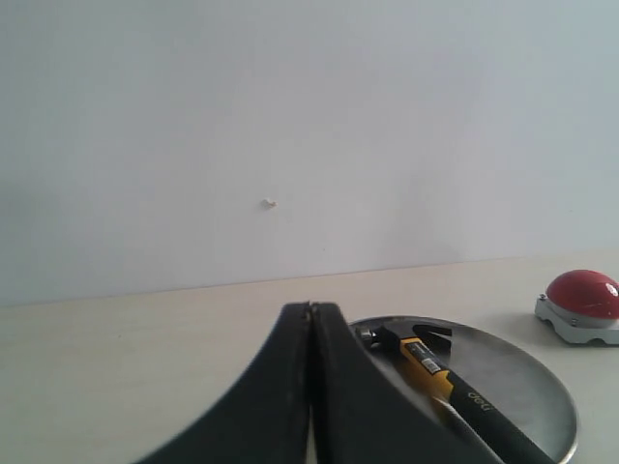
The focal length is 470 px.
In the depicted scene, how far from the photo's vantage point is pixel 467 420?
402 millimetres

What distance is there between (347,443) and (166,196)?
0.616 m

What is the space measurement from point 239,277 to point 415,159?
0.320 meters

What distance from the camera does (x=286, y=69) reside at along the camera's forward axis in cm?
62.9

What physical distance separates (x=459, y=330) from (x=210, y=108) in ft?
1.369

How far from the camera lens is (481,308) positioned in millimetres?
651

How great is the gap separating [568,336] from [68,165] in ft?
2.104

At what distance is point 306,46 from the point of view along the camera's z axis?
2.054 feet

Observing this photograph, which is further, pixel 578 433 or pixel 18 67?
pixel 18 67

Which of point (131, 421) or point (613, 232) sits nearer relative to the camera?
point (131, 421)

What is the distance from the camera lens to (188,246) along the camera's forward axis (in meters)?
0.676

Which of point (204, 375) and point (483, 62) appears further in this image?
point (483, 62)

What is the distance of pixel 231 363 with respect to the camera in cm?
51.8

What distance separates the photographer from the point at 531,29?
69.9cm

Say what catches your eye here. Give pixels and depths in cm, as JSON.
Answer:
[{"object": "red button", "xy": [582, 293], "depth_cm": 55.6}]

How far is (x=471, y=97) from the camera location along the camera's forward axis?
71.1 cm

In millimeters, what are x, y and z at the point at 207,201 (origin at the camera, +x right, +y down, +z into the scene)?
(-139, -12, 661)

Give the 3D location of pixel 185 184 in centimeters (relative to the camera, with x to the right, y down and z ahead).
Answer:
(-16.6, -3.6, 64.6)
